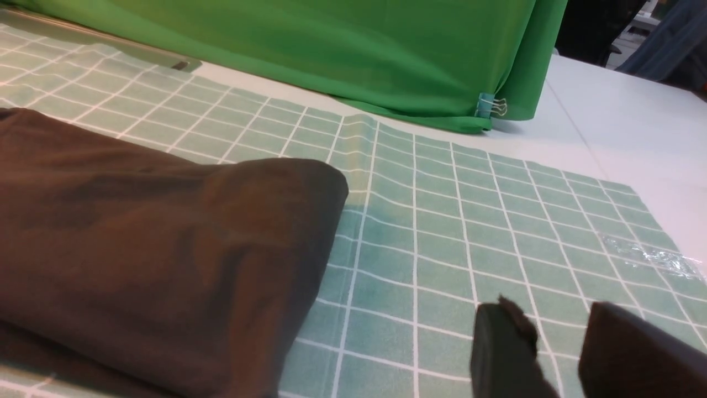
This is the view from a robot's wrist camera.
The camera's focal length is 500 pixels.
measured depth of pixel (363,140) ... 58.8 cm
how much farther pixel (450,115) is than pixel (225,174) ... 31.7 cm
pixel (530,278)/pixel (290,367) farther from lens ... pixel (530,278)
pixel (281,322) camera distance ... 27.6 cm
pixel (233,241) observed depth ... 30.8 cm
